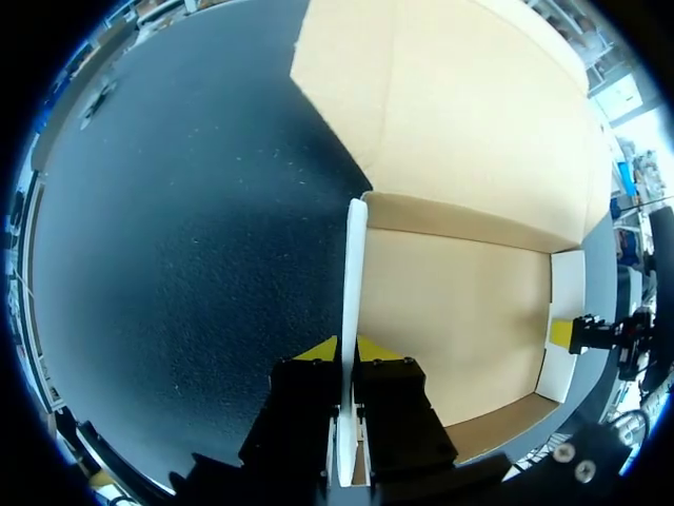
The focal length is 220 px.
Q: From the camera's viewpoint, is pixel (x=311, y=358) closer in than pixel (x=192, y=144)?
A: Yes
Q: So how far is pixel (x=187, y=175) from pixel (x=400, y=280)?
A: 15.1 centimetres
Q: Work out how far pixel (x=194, y=182) is from the camera's viewpoint.
A: 11.0 centimetres
Q: What depth does the camera see pixel (x=207, y=118) at?
A: 11.4 centimetres
Q: Pixel (x=207, y=118) to pixel (x=192, y=144), how far?
A: 2.4 centimetres
